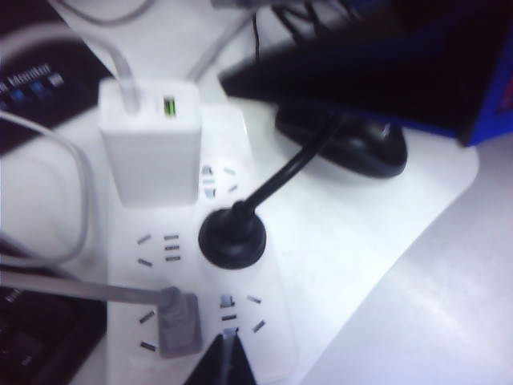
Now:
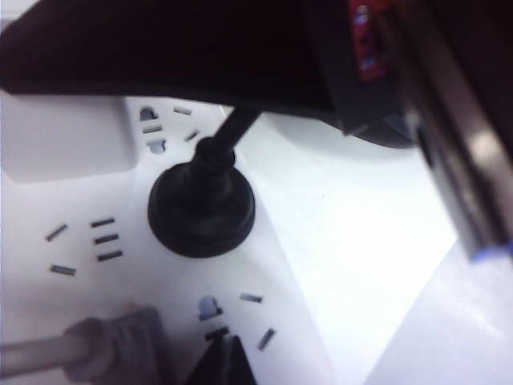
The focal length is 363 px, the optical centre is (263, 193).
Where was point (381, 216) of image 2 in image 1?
[359, 229]
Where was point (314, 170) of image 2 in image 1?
[316, 196]
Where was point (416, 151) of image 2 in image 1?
[386, 187]
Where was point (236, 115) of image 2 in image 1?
moved
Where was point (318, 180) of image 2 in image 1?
[318, 202]
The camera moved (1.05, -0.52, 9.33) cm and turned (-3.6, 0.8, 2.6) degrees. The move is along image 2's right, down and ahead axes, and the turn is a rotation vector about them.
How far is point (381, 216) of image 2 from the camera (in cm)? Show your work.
In image 1: (359, 229)
Lens distortion: small
With the camera's turn undone = (359, 229) rotated by (3.6, -0.8, -2.6) degrees = (354, 202)
Parallax in x = 354 - 381 = -27 px
Pixels from centre = 354 - 263 = 91 px
Depth = (focal length * move right - pixels from centre * move ahead) / parallax = (363 * 1.05 - 91 * 9.33) / (-27) = (381.15 - 849.03) / (-27) = -467.88 / (-27) = 17.3 cm
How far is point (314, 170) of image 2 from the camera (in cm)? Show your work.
In image 1: (316, 196)
Lens distortion: small
With the camera's turn undone = (316, 196) rotated by (3.6, -0.8, -2.6) degrees = (310, 171)
Parallax in x = 310 - 314 = -4 px, too small to triangulate
Estimated depth ≈ 17.9 cm
